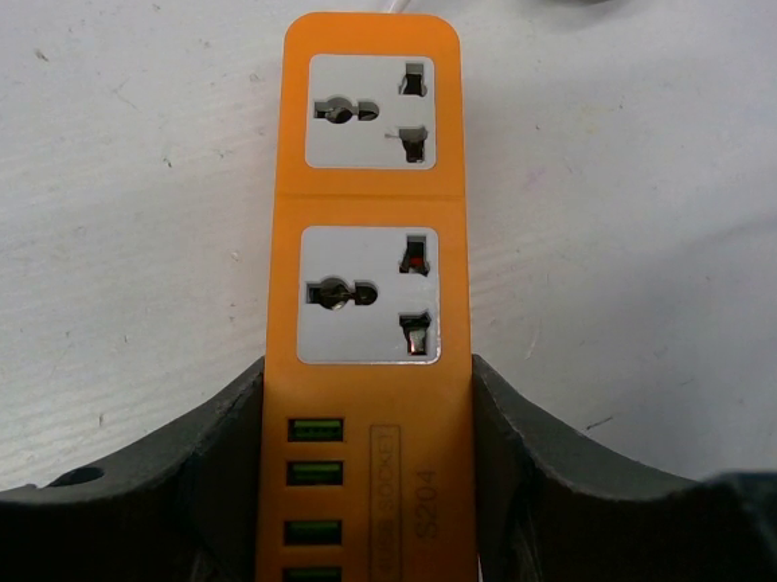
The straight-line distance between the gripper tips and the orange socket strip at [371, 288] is 30 millimetres.
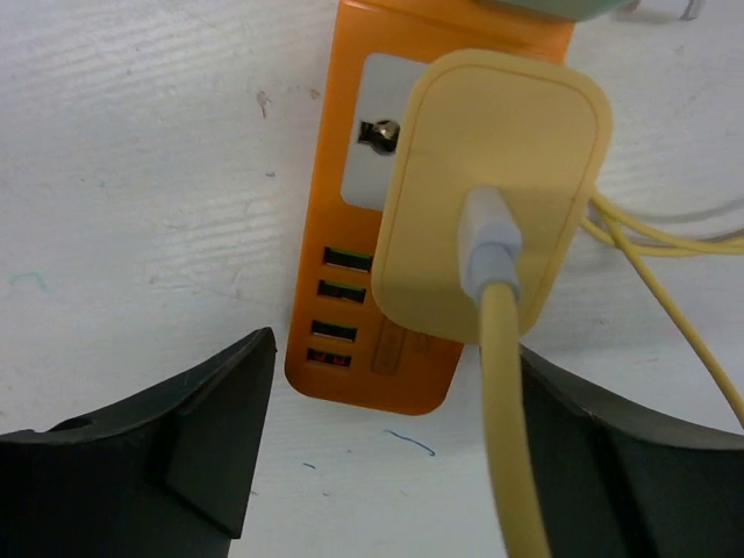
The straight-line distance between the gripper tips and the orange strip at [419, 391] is 23 millimetres.
